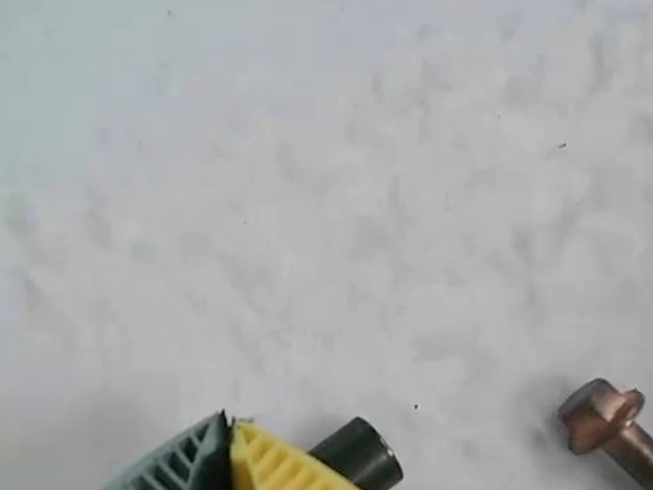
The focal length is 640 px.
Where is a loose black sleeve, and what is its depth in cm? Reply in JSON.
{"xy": [360, 453], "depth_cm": 15.1}
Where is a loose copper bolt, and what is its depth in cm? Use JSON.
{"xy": [633, 440], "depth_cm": 15.0}
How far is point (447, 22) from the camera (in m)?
0.202
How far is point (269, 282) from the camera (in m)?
0.178
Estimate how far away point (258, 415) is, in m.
0.165
